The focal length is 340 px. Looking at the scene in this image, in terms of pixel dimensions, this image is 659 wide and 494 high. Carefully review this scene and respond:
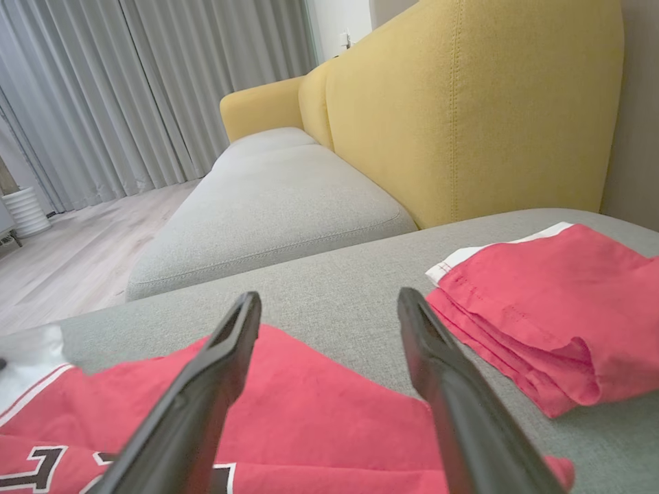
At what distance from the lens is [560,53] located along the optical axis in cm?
48.8

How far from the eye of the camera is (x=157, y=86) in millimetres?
3178

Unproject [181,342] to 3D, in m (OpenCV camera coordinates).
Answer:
(-0.133, 0.086, 0.297)

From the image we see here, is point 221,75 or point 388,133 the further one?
point 221,75

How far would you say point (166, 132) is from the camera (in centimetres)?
332.5

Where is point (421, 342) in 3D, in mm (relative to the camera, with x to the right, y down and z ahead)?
(23, 24, 85)

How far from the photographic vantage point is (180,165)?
11.331 feet

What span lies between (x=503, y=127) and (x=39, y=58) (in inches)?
155.58

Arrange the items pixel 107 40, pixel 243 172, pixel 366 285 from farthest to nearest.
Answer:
pixel 107 40 → pixel 243 172 → pixel 366 285

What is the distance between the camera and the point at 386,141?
2.541 feet

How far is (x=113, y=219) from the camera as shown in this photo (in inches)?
102.57

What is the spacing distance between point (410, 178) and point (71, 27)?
3687mm

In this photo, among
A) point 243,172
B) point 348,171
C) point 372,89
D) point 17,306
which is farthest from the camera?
point 17,306

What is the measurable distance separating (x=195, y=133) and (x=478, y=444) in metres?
3.76

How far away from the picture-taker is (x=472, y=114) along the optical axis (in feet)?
1.69

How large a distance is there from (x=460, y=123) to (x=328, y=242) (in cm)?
27.8

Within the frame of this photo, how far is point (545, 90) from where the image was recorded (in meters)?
0.50

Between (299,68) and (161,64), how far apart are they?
124.9cm

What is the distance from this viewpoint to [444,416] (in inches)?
2.76

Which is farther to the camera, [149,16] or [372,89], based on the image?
[149,16]

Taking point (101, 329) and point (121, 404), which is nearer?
point (121, 404)

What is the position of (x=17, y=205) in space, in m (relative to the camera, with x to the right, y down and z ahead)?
(-2.459, -0.332, 2.601)

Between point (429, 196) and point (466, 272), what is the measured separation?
0.38m
